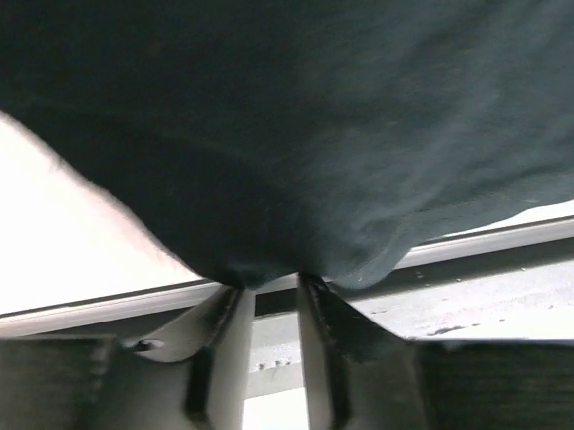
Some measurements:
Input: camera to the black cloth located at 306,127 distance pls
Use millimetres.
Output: Approx. 106mm
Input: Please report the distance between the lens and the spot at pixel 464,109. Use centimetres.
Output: Approx. 11.7cm
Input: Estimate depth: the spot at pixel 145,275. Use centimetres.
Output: Approx. 12.7cm
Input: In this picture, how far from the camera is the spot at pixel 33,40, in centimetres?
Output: Approx. 7.3cm
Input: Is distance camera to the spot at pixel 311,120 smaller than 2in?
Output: No
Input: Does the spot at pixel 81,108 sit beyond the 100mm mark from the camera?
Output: No
